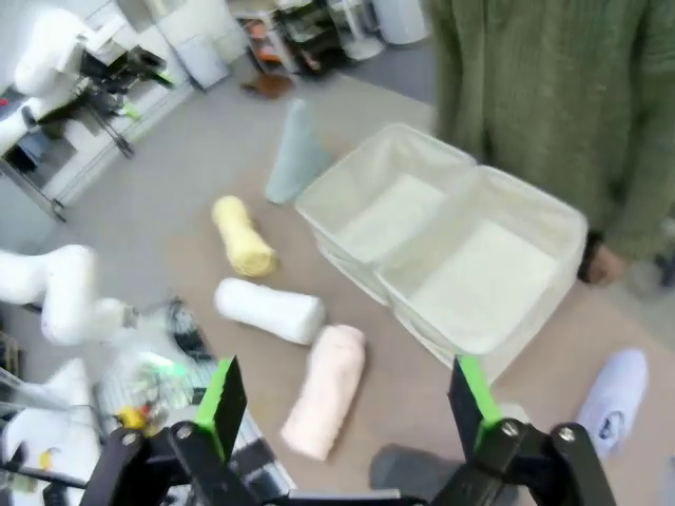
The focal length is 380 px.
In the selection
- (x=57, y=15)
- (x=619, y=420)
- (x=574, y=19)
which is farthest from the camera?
(x=57, y=15)

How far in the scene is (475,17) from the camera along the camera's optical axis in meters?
0.487

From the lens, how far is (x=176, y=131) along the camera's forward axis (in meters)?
3.363

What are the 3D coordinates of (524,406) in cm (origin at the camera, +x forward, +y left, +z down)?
(51.6, -28.7, 22.3)

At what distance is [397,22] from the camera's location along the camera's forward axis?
2745 millimetres

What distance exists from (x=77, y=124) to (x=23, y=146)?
24.88 inches

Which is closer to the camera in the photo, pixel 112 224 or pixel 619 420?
pixel 619 420

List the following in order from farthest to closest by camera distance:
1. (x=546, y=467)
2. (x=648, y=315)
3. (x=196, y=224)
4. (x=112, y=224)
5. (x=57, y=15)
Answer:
(x=112, y=224) > (x=648, y=315) > (x=196, y=224) > (x=57, y=15) > (x=546, y=467)

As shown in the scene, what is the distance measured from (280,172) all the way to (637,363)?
0.832 m

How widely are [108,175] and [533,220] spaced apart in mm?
4048

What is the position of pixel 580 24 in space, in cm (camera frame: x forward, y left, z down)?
(35.6, -31.4, -30.9)

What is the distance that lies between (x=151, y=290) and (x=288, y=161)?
5.881 feet

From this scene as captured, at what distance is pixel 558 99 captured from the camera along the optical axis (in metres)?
0.465

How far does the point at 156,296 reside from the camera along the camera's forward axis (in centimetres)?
219.4

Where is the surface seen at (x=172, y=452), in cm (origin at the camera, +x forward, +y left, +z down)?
(9.0, 4.6, 5.2)

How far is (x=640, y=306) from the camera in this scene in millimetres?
1302

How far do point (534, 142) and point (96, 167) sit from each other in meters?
4.251

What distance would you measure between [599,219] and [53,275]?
3.562ft

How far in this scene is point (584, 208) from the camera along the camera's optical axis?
570 mm

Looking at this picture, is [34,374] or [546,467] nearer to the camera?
[546,467]

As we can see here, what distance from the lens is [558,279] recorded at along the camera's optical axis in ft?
1.626

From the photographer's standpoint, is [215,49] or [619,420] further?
[215,49]

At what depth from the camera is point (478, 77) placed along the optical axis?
57.4 centimetres
